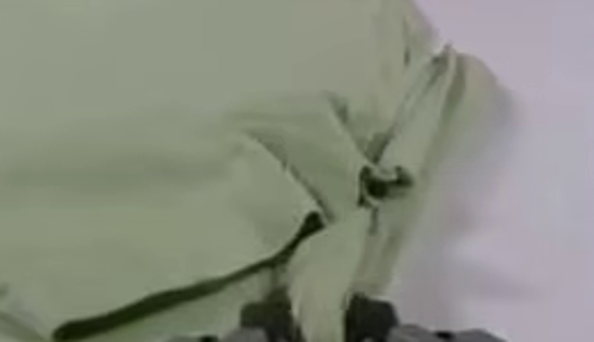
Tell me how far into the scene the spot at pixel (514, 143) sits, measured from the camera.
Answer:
Approx. 33.9 cm
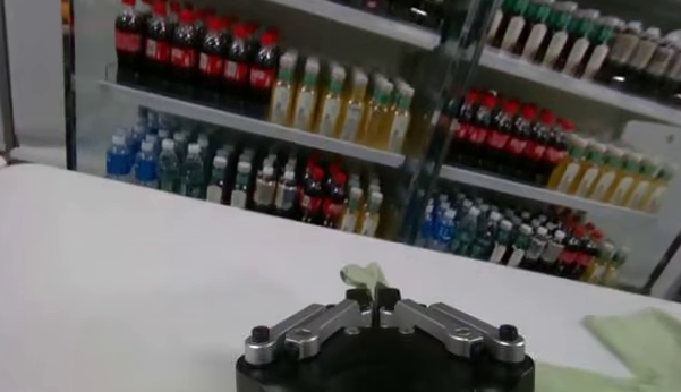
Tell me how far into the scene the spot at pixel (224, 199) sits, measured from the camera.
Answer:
Approx. 119.2 cm
